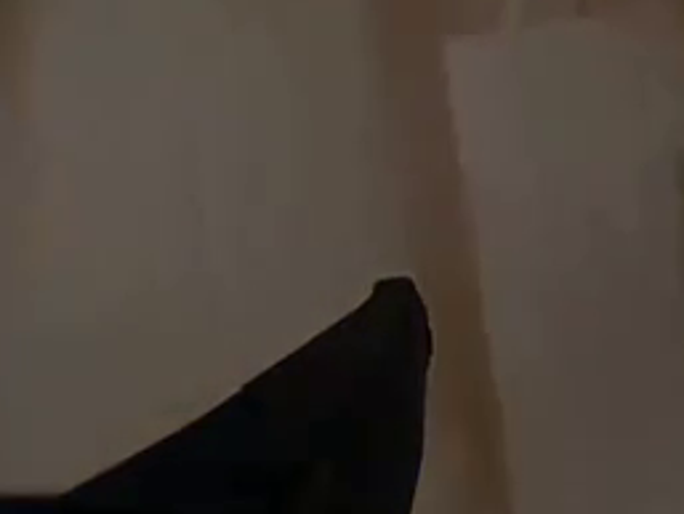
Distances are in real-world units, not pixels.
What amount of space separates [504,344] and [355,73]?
0.227 ft

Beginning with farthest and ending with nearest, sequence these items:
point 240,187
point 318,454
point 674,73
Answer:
point 240,187 > point 674,73 > point 318,454

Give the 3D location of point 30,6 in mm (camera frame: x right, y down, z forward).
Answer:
(-71, -59, 215)

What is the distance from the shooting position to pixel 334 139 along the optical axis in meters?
0.197

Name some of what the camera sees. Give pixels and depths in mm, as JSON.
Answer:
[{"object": "wooden block", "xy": [576, 304], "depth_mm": 183}]

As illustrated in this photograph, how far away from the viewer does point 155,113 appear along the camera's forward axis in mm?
207

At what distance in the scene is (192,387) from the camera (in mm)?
203

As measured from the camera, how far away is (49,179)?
21.2cm

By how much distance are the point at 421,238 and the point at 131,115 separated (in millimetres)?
72

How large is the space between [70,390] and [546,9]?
0.135 metres

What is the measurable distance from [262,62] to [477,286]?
0.071 meters

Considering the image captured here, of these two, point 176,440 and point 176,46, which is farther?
point 176,46

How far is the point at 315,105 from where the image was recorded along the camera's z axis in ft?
0.650

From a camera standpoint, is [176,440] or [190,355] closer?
[176,440]

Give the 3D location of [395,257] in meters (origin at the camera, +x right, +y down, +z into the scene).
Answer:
(0.012, 0.000, 0.193)

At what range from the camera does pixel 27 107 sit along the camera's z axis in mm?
214

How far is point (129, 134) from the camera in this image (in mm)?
208

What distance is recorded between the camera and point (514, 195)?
18.7 centimetres
